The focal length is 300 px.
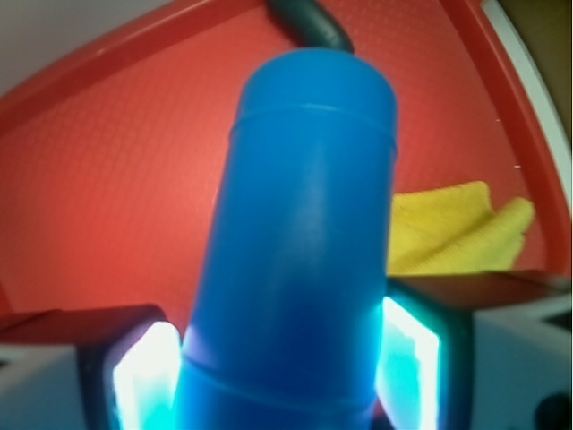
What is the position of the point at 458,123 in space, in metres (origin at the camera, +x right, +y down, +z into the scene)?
(0.129, -0.067, 0.197)

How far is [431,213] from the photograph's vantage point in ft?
0.617

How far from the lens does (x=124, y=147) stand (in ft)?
0.657

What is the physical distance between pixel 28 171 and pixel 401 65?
276 millimetres

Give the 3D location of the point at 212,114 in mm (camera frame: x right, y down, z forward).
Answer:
(-40, -71, 199)

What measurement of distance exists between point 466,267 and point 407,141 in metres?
0.090

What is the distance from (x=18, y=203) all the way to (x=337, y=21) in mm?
254

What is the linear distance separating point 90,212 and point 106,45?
11.7cm

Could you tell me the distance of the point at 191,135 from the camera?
0.655 feet

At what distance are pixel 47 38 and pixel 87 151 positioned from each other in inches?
3.77

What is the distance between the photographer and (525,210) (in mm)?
156

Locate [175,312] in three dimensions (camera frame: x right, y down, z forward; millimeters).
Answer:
(-66, 64, 201)

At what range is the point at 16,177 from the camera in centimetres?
20.2

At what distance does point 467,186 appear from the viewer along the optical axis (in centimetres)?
18.7

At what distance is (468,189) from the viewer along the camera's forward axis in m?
0.187

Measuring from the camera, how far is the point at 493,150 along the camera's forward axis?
19.7 centimetres

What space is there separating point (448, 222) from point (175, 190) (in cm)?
18.2

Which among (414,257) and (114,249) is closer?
(414,257)

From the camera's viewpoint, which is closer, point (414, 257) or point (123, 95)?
point (414, 257)

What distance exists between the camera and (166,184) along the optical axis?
200 millimetres
